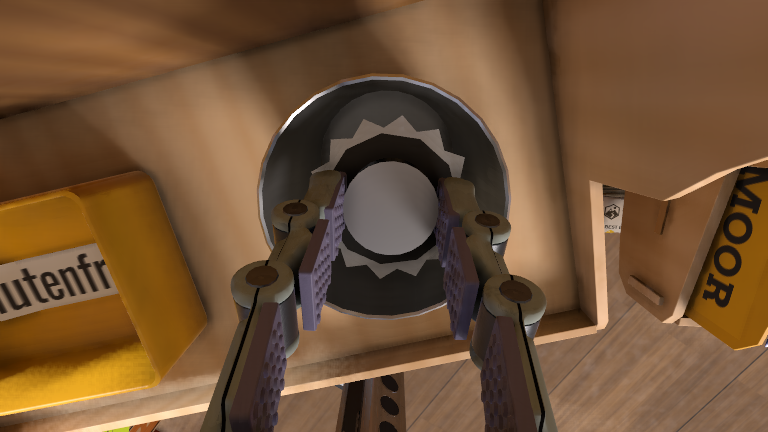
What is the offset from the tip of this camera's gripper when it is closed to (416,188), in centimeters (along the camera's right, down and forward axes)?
(1.0, -1.3, 0.5)

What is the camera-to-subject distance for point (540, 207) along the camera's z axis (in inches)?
11.04

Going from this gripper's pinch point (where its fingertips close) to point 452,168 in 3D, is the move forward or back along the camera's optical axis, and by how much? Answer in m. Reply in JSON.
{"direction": "forward", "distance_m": 0.020}

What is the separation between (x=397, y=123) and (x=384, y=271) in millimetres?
63

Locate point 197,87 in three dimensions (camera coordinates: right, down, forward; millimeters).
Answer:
(-125, -86, 262)

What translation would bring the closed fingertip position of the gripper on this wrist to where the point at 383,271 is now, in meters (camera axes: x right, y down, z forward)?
(-0.002, 0.021, 0.031)

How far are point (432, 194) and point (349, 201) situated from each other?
0.102ft

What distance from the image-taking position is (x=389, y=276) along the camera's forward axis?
0.197 metres

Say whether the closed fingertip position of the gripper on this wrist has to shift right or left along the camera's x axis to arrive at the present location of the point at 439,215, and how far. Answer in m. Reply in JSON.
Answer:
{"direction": "right", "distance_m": 0.018}

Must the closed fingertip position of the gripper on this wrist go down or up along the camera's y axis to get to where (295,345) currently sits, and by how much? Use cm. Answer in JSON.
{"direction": "down", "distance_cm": 3.2}

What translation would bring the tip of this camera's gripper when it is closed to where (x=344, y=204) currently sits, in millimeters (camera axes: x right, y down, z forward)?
(-17, -7, 7)

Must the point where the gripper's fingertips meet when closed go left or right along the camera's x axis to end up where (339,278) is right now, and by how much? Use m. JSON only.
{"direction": "left", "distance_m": 0.023}

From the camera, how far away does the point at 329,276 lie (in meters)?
0.126

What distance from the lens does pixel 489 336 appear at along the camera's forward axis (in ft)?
0.316

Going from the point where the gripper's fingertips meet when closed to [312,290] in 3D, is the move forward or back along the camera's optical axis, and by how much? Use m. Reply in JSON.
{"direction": "back", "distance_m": 0.038}

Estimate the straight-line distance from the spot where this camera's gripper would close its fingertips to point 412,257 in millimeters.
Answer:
34

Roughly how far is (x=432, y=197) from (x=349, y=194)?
31mm

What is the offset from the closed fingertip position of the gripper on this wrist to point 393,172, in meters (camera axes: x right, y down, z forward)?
(0.001, -0.019, 0.004)

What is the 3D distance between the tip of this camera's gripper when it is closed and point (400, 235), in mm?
11

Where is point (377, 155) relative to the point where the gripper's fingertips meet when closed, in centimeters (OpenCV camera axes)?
(-0.5, -2.8, 1.9)
